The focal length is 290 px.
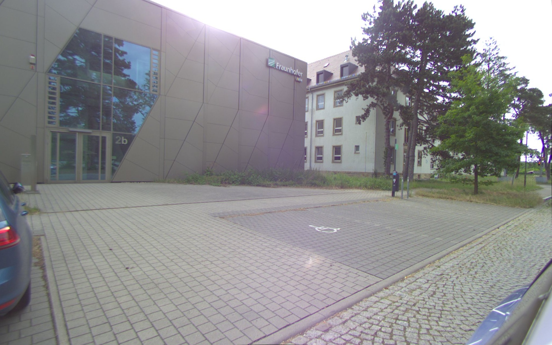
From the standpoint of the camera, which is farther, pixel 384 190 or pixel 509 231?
pixel 384 190

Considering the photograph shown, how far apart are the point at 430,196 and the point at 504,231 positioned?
8938mm

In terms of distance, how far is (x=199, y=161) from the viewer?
718 inches

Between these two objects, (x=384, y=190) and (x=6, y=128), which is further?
(x=384, y=190)

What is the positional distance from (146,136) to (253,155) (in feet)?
24.8

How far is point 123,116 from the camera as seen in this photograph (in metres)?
35.8

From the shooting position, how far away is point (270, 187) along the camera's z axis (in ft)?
53.1

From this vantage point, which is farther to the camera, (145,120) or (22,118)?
(145,120)

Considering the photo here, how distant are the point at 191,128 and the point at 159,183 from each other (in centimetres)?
407

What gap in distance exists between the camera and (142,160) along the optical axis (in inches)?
628

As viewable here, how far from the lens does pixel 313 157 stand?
39416mm

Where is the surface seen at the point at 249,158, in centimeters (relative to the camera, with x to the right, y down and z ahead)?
(-164, -75, 2086)

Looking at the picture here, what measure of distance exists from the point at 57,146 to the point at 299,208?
11.9 metres

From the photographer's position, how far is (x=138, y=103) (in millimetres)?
37217

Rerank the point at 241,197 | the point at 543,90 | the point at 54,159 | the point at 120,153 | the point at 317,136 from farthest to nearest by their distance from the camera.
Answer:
the point at 543,90 > the point at 317,136 > the point at 120,153 > the point at 54,159 > the point at 241,197

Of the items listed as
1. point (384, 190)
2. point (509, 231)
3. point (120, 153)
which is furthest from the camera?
point (384, 190)

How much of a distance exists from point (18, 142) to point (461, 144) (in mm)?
23960

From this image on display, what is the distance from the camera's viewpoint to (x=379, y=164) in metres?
33.0

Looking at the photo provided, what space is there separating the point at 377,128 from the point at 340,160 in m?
5.91

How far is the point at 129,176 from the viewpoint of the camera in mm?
15533

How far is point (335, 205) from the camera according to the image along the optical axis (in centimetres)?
1109

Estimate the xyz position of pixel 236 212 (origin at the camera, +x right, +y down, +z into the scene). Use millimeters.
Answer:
(-1065, 1235, 8454)

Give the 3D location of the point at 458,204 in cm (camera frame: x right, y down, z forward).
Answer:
(854, 156, 1306)
